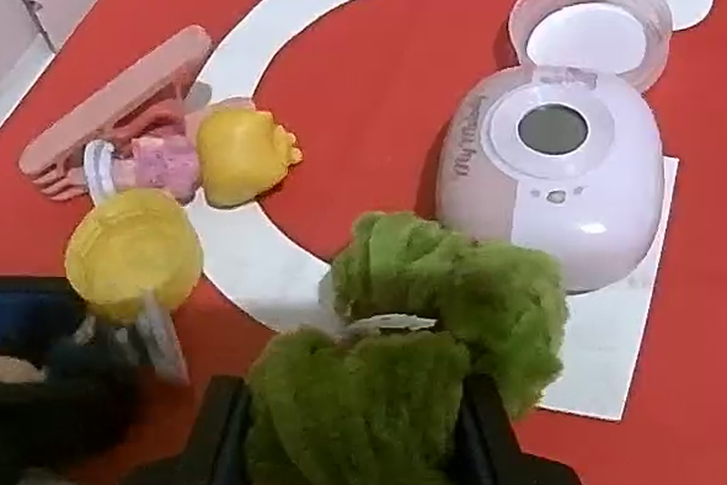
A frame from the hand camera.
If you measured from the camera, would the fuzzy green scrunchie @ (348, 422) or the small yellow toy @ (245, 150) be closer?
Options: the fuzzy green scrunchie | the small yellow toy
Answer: the fuzzy green scrunchie
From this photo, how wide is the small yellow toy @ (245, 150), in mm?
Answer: 23mm
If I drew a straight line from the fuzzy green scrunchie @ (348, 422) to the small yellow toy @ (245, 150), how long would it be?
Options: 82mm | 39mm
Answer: 82mm
